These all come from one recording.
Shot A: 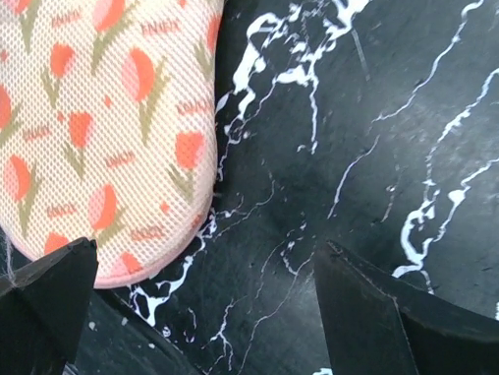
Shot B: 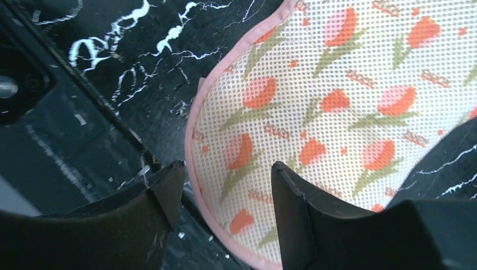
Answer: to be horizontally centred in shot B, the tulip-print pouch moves left.
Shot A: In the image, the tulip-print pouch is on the left.
